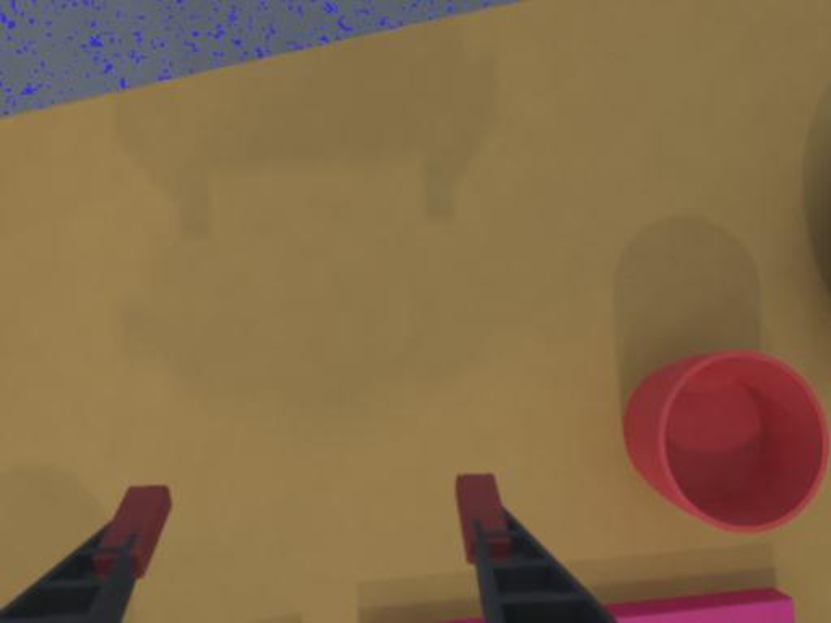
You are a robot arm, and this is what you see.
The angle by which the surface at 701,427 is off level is 0°.
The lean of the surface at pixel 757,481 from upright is 9°.
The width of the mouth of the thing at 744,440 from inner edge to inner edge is 0.05 metres.
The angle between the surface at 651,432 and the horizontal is 90°.
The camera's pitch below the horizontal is 83°.
